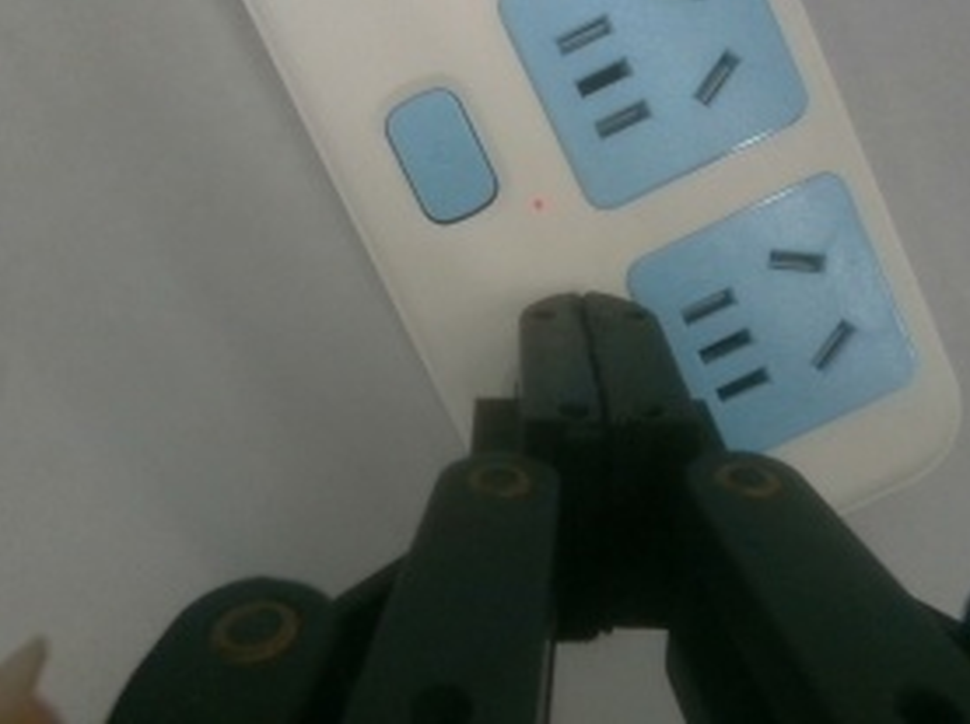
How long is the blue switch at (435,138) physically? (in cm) roughly 1.8 centimetres
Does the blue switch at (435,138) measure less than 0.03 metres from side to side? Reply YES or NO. YES
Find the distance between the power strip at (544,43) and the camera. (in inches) roughly 4.2 inches
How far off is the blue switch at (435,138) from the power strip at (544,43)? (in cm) roughly 2.0 centimetres
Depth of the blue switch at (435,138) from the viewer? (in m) roughly 0.107 metres
